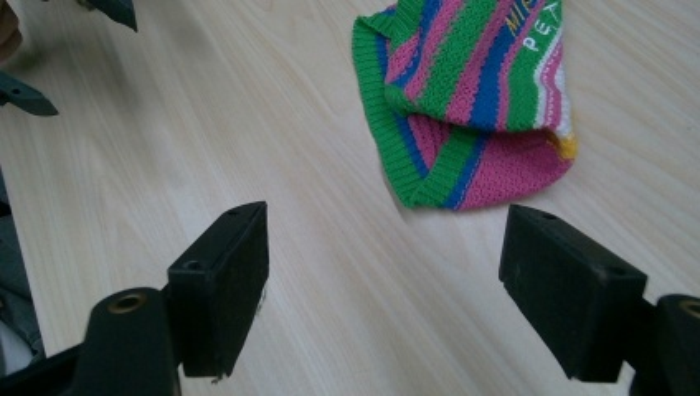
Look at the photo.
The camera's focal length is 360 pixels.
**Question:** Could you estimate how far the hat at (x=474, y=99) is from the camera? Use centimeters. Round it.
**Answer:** About 20 centimeters.

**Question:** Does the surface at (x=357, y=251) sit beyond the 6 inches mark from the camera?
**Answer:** yes

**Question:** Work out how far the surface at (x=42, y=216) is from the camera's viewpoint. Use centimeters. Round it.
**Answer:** 25 centimeters.

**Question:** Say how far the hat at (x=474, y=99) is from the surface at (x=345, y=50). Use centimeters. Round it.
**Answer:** Just about 10 centimeters.

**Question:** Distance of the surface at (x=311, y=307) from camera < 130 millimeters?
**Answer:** no

